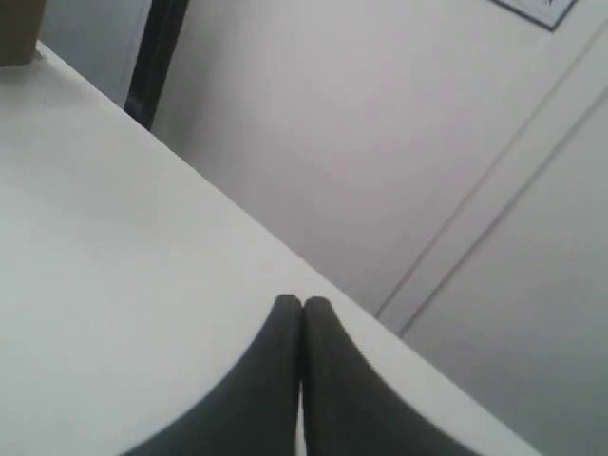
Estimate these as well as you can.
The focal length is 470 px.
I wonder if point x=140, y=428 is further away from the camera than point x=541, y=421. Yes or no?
No

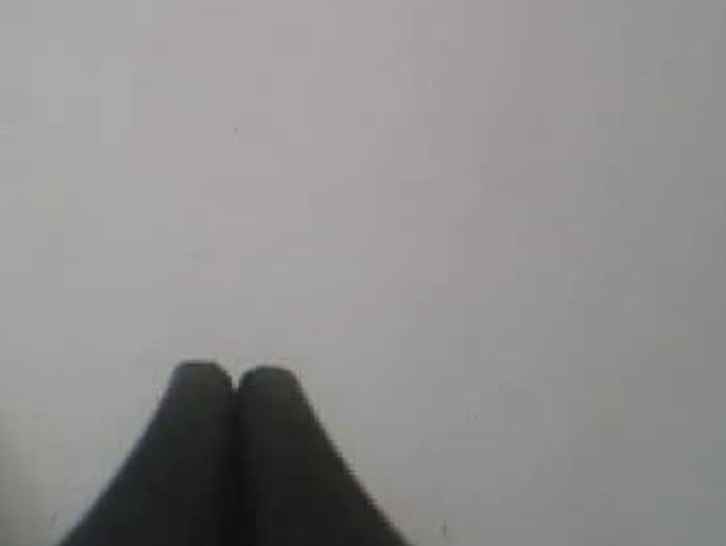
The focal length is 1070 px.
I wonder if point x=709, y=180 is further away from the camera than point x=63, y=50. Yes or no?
Yes

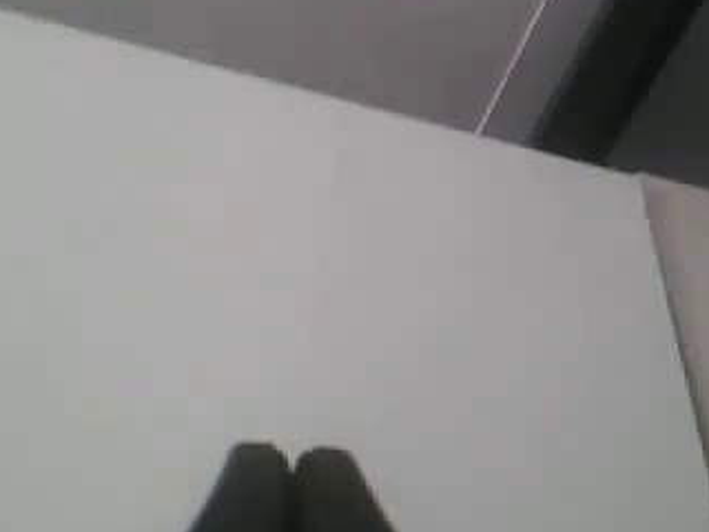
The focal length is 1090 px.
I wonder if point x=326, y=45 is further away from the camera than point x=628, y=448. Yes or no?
Yes

